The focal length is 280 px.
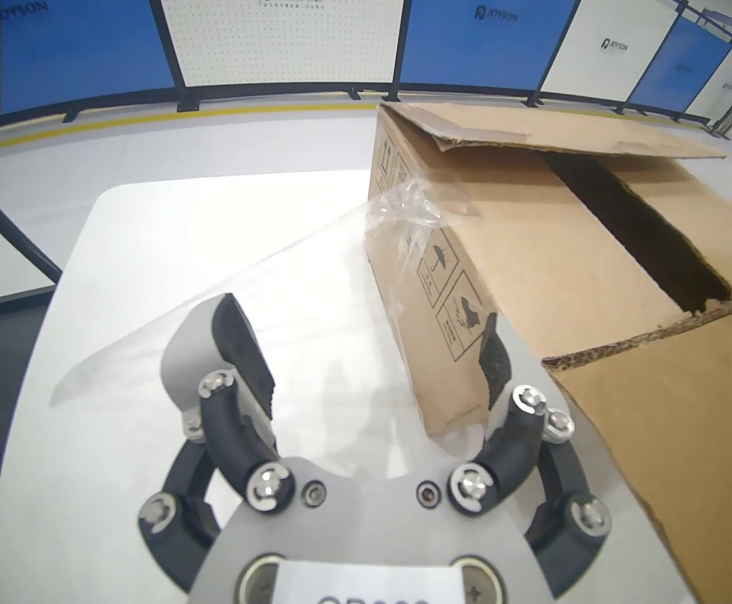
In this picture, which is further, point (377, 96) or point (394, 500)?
point (377, 96)

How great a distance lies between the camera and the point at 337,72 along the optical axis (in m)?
1.886

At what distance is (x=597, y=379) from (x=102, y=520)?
0.310m

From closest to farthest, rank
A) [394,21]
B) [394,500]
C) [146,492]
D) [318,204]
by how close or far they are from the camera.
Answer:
1. [394,500]
2. [146,492]
3. [318,204]
4. [394,21]

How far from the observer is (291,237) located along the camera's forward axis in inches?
13.62

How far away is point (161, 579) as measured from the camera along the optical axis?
0.159 m

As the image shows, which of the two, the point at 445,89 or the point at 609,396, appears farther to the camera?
the point at 445,89

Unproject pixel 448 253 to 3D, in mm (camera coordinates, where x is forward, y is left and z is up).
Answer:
(154, -42, 27)

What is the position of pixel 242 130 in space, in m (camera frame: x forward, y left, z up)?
(1.654, 0.821, 1.071)

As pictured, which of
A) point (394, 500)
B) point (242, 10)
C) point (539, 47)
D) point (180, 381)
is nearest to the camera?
point (394, 500)

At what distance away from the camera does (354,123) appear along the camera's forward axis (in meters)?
1.849

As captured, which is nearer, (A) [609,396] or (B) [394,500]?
(B) [394,500]

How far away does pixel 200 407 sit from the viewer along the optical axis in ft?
0.241

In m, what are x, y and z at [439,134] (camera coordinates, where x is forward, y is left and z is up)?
(0.139, -0.034, 0.086)

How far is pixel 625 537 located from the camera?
19.8cm

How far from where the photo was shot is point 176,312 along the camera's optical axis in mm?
270

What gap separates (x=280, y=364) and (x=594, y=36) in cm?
362.2

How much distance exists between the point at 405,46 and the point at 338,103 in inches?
24.15

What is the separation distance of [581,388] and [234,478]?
114 millimetres

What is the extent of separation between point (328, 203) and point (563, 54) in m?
3.204

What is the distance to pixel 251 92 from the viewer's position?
1.824 m

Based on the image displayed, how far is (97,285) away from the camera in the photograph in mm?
278

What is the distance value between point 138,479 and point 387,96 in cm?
262.8
